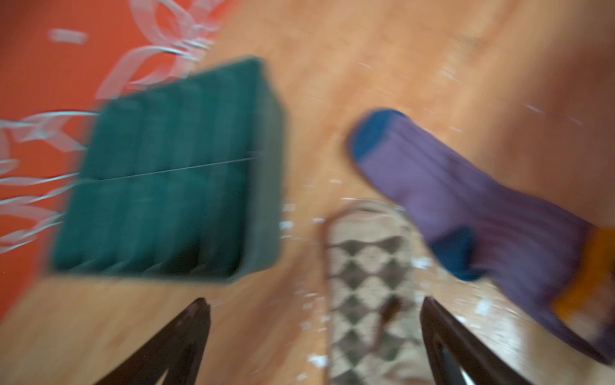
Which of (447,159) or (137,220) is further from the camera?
(137,220)

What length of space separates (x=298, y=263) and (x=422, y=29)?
1.076 feet

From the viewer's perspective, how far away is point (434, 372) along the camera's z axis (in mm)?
78

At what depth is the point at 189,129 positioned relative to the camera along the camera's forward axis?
28.4 cm

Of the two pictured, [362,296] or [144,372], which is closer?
[144,372]

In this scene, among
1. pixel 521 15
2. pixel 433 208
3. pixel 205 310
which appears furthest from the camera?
pixel 521 15

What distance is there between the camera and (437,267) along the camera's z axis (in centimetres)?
21.3

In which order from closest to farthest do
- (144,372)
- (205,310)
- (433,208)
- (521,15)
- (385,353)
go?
(144,372)
(205,310)
(385,353)
(433,208)
(521,15)

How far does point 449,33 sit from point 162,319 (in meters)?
0.521

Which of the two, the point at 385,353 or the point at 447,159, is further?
the point at 447,159

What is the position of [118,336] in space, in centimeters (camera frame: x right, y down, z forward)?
(-27.9, 20.3, 31.1)

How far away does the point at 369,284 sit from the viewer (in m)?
0.219

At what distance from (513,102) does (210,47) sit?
49.5 cm

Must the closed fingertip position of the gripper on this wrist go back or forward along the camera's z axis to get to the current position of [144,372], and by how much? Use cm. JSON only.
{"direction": "back", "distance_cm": 2.7}

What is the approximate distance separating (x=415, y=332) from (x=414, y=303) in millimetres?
22

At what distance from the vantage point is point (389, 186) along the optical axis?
0.802 ft

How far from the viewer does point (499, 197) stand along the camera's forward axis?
211 millimetres

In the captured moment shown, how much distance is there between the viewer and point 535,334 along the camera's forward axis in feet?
0.588

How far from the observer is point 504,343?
0.184 meters

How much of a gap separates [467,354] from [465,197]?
19.8 centimetres

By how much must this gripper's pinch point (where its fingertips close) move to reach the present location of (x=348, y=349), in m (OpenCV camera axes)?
(0.036, 0.097, 0.114)

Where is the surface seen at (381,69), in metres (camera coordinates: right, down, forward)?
(0.095, -0.148, 0.293)

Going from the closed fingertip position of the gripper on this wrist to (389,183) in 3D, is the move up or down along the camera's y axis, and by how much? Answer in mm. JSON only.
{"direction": "up", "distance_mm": 54}

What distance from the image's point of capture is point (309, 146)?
0.297 m

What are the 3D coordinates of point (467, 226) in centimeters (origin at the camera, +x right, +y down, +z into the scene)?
(15.5, 3.8, 21.4)

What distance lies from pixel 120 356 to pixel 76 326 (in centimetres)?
11.4

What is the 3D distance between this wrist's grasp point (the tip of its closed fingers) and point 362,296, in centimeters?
14.4
